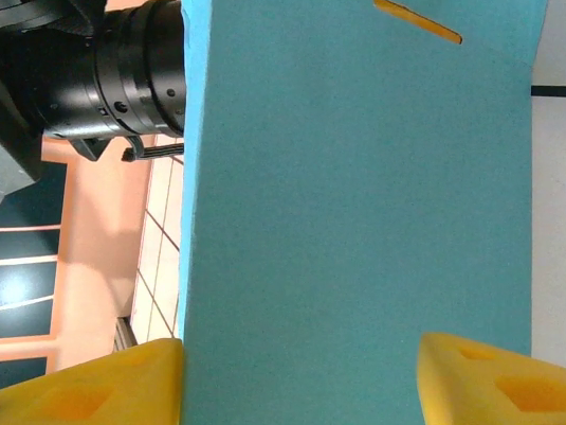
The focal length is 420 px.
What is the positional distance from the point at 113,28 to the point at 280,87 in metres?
0.109

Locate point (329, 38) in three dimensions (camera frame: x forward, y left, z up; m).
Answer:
(0.110, -0.012, 0.046)

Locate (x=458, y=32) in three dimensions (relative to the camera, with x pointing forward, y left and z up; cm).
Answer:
(13.7, -5.9, 6.0)

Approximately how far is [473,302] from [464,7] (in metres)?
0.100

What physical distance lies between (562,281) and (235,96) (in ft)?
0.425

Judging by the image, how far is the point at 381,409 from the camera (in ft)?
0.375

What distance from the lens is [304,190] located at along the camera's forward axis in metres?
0.103

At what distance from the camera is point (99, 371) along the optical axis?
75mm

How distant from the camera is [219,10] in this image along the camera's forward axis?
0.093m

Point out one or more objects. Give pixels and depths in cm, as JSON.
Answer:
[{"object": "teal panel", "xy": [355, 209], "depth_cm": 11.2}]

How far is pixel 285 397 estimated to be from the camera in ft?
0.321

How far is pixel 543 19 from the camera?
157 mm

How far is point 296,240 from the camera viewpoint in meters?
0.102

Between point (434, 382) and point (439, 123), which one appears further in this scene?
point (439, 123)

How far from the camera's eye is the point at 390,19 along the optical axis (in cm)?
12.2

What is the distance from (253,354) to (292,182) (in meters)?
0.041

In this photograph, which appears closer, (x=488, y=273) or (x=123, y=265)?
(x=488, y=273)
